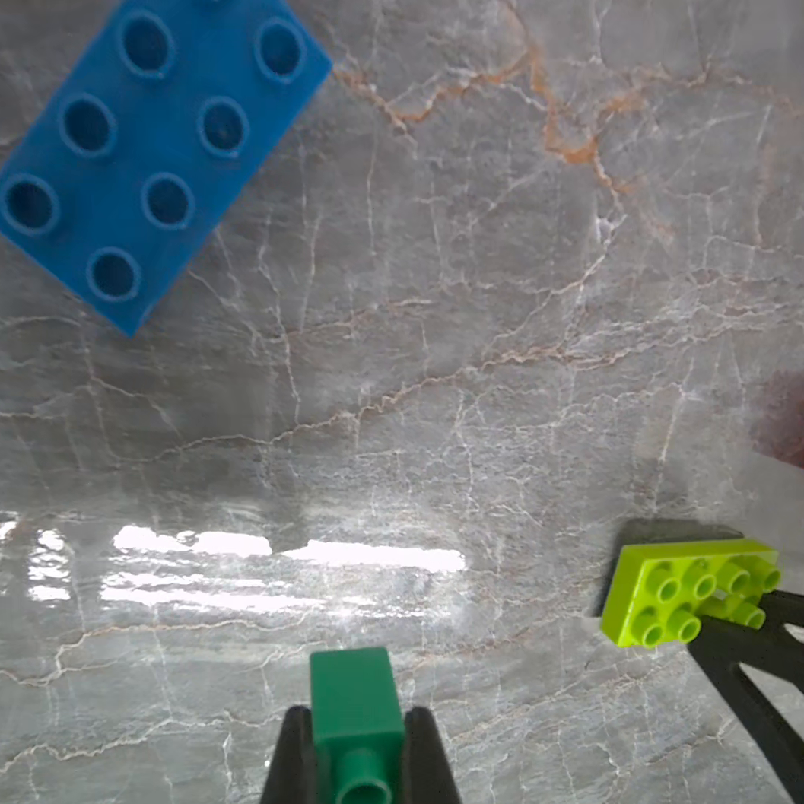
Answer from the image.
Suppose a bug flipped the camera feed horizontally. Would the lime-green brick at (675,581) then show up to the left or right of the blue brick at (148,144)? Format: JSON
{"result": "left"}
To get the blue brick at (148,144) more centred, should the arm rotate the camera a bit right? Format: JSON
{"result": "no"}
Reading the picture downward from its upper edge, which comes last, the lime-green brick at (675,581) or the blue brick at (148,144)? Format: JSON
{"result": "the lime-green brick"}
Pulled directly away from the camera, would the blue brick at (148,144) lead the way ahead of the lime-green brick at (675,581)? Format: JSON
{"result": "no"}
